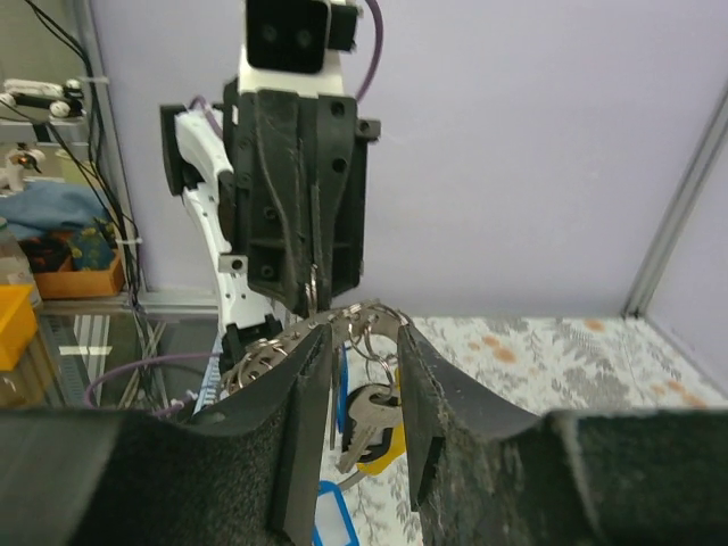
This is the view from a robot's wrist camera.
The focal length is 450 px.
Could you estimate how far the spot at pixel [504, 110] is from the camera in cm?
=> 73.5
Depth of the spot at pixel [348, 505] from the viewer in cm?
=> 50.9
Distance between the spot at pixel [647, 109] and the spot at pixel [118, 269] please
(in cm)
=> 97.4
